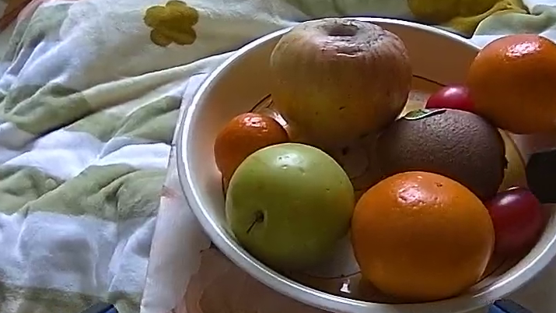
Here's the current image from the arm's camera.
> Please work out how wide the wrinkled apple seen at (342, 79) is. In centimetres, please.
Roughly 7.0 centimetres.
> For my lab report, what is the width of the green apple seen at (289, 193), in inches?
Roughly 2.0 inches.
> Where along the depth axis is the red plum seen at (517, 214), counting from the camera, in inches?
Roughly 9.5 inches.
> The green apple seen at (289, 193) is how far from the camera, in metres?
Roughly 0.226 metres.
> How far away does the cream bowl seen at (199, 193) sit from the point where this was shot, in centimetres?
Roughly 24.8 centimetres.
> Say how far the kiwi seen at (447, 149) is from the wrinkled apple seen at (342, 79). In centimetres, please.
Roughly 5.7 centimetres.
